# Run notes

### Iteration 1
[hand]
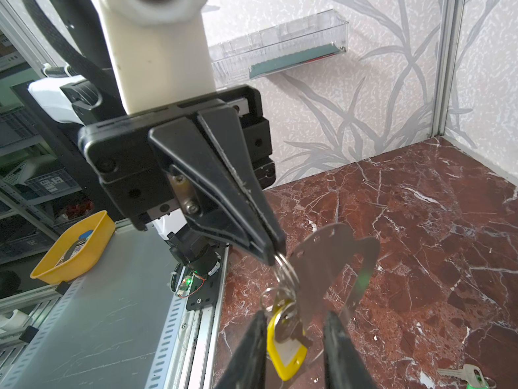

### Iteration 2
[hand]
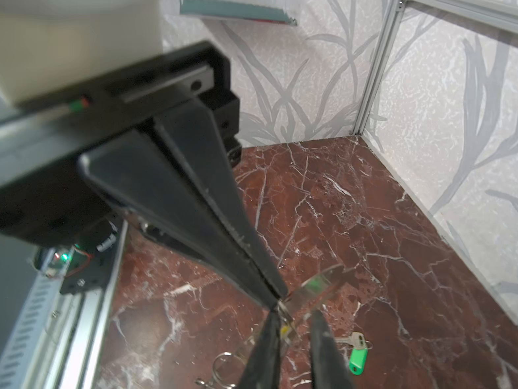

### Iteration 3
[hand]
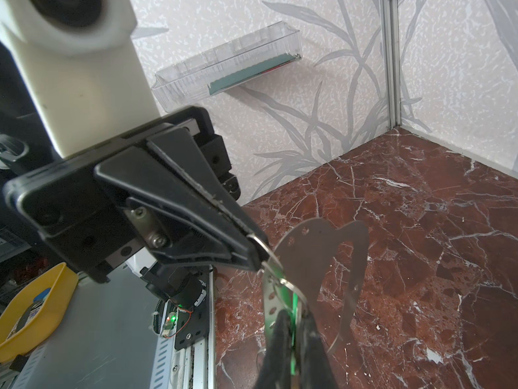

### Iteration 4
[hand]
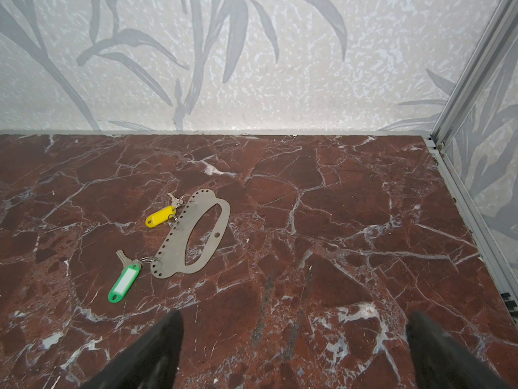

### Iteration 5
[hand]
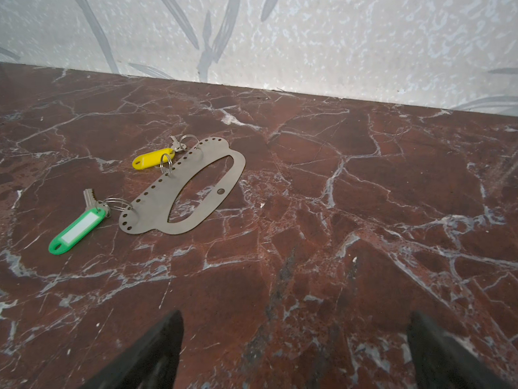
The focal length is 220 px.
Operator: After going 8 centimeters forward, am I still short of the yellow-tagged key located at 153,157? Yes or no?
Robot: Yes
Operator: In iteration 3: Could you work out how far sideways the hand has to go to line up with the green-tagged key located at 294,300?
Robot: 0.2 centimeters to the right to line up with the green-tagged key located at 294,300.
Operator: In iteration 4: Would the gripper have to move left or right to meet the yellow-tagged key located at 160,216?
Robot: Left for the yellow-tagged key located at 160,216.
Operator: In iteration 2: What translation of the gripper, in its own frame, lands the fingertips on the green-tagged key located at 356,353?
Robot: Go 10.8 centimeters to the right, 30.0 centimeters down and 15.5 centimeters forward.
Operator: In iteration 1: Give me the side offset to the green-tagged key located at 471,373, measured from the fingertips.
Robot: 24.8 centimeters to the right, more or less.
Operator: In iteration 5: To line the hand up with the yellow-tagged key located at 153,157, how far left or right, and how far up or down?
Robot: Slide 16.4 centimeters to the left and 0.3 centimeters up.
